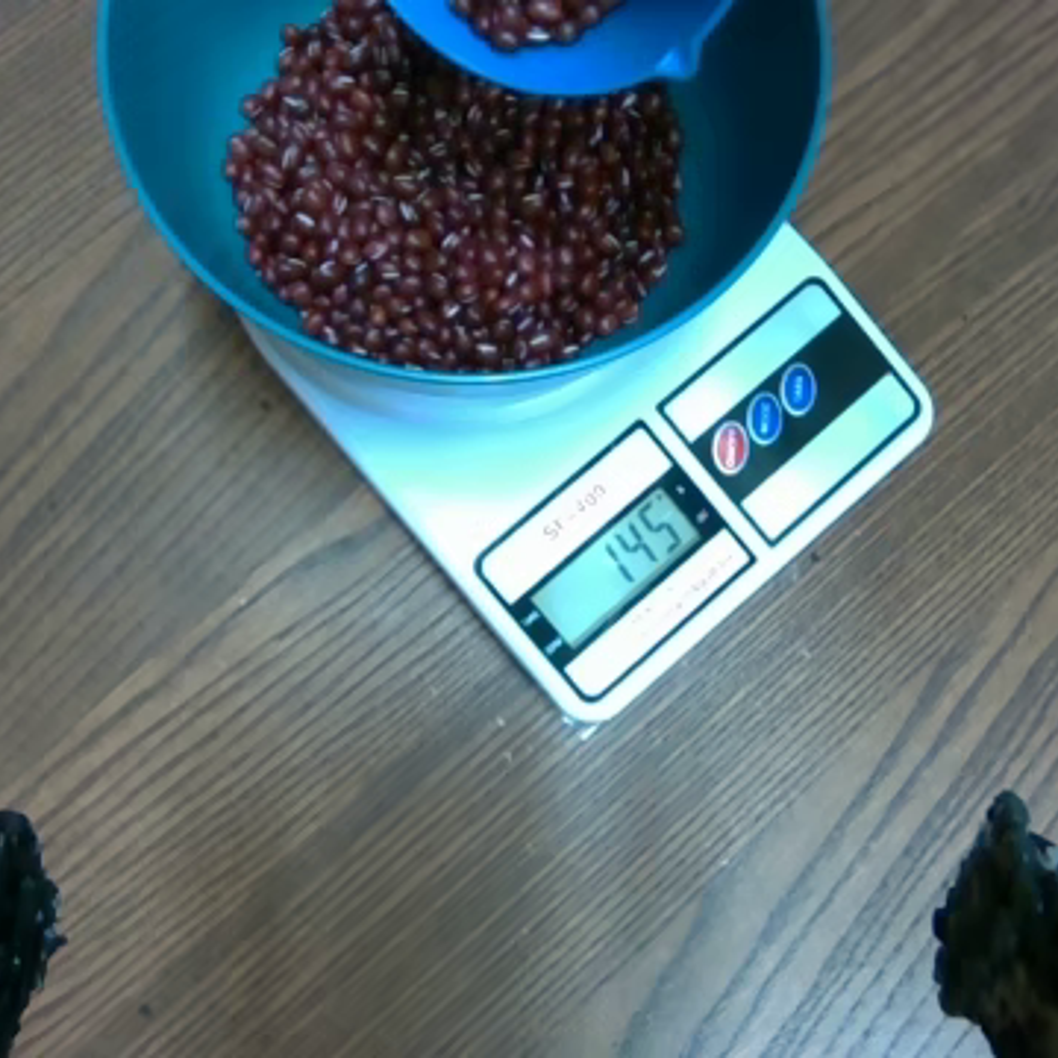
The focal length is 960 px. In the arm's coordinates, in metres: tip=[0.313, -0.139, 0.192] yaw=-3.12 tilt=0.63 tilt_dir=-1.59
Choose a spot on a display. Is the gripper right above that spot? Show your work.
Display: pixel (642, 545)
Where the gripper would land: (493, 757)
Error right in the image ≈ 0.043 m
Error up in the image ≈ 0.063 m
Image right, in the arm's axes = (cos(yaw), sin(yaw)) = (cos(-3.12), sin(-3.12)) = (-1.000, -0.022)
Image up, in the arm's axes = (-sin(yaw), cos(yaw)) = (0.022, -1.000)
Move = error right × image right + error up × image up = 0.043 × (-1.000, -0.022) + 0.063 × (0.022, -1.000) = (-0.042, -0.064) m
New position = tip + move = (0.313, -0.139) + (-0.042, -0.064) = (0.271, -0.203) m
Length of the move = √((-0.042)² + (-0.064)²) = 0.077 m
Lined up (within 0.02 m)? 0.077 ≥ 0.02, so no
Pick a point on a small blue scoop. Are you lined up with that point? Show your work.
Small blue scoop: pixel (636, 48)
Where the gripper would land: (493, 757)
Error right in the image ≈ 0.027 m
Error up in the image ≈ 0.151 m
Image right, in the arm's axes = (cos(yaw), sin(yaw)) = (cos(-3.12), sin(-3.12)) = (-1.000, -0.022)
Image up, in the arm's axes = (-sin(yaw), cos(yaw)) = (0.022, -1.000)
Move = error right × image right + error up × image up = 0.027 × (-1.000, -0.022) + 0.151 × (0.022, -1.000) = (-0.024, -0.152) m
New position = tip + move = (0.313, -0.139) + (-0.024, -0.152) = (0.289, -0.291) m
Length of the move = √((-0.024)² + (-0.152)²) = 0.154 m
Lined up (within 0.02 m)? 0.154 ≥ 0.02, so no
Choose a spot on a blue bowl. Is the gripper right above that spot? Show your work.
Blue bowl: pixel (183, 54)
Where the gripper would land: (493, 757)
Error right in the image ≈ -0.082 m
Error up in the image ≈ 0.178 m
Image right, in the arm's axes = (cos(yaw), sin(yaw)) = (cos(-3.12), sin(-3.12)) = (-1.000, -0.022)
Image up, in the arm's axes = (-sin(yaw), cos(yaw)) = (0.022, -1.000)
Move = error right × image right + error up × image up = -0.082 × (-1.000, -0.022) + 0.178 × (0.022, -1.000) = (0.086, -0.176) m
New position = tip + move = (0.313, -0.139) + (0.086, -0.176) = (0.399, -0.315) m
Length of the move = √(0.086² + (-0.176)²) = 0.196 m
Lined up (within 0.02 m)? 0.196 ≥ 0.02, so no
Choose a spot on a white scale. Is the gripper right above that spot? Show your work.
White scale: pixel (615, 495)
Where the gripper would land: (493, 757)
Error right in the image ≈ 0.035 m
Error up in the image ≈ 0.077 m
Image right, in the arm's axes = (cos(yaw), sin(yaw)) = (cos(-3.12), sin(-3.12)) = (-1.000, -0.022)
Image up, in the arm's axes = (-sin(yaw), cos(yaw)) = (0.022, -1.000)
Move = error right × image right + error up × image up = 0.035 × (-1.000, -0.022) + 0.077 × (0.022, -1.000) = (-0.033, -0.078) m
New position = tip + move = (0.313, -0.139) + (-0.033, -0.078) = (0.280, -0.217) m
Length of the move = √((-0.033)² + (-0.078)²) = 0.085 m
Lined up (within 0.02 m)? 0.085 ≥ 0.02, so no
